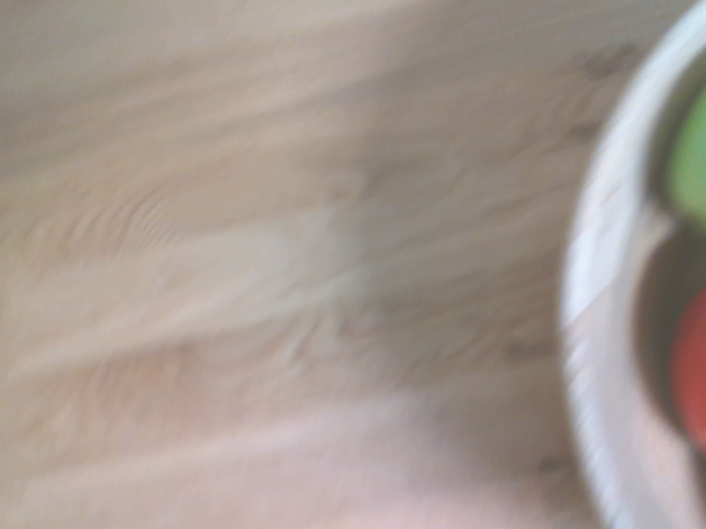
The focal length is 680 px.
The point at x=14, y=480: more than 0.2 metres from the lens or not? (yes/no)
yes

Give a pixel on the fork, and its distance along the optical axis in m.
not in frame

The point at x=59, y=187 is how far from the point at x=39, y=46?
0.081 metres

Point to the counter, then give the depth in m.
x=277, y=276, 0.351 metres

